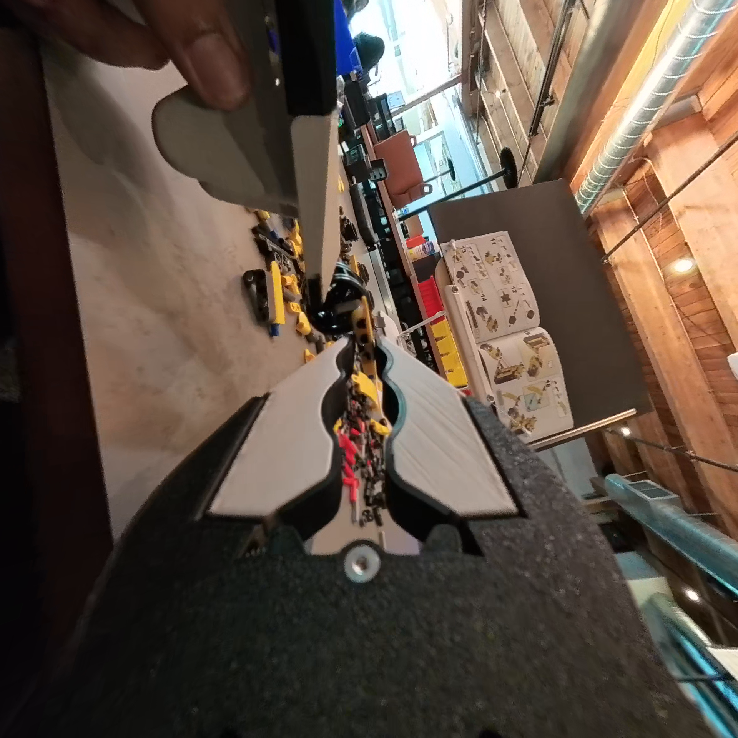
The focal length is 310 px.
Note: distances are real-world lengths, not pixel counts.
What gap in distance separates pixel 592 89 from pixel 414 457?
4.164 metres

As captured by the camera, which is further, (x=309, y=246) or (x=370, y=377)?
(x=370, y=377)

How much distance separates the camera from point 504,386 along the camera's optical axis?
510 millimetres

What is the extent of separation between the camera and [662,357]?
3.696m

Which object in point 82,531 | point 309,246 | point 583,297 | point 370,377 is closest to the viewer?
point 82,531

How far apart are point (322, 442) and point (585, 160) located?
4.898m

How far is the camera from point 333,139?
104mm

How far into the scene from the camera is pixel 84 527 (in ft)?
0.282

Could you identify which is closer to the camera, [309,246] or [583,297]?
[309,246]

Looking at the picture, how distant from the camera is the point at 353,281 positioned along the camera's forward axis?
0.147 m

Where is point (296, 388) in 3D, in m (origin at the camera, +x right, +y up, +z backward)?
(-0.024, -0.006, -0.100)

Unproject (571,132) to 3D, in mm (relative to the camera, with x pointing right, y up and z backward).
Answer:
(2086, 2438, -3191)

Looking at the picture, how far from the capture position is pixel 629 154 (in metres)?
2.680

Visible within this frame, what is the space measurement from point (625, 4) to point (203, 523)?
377.0 centimetres

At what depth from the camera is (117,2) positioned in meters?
0.101

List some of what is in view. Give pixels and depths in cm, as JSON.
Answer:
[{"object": "yellow beam", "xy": [365, 331], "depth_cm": 14.2}]

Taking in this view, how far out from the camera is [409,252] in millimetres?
2207
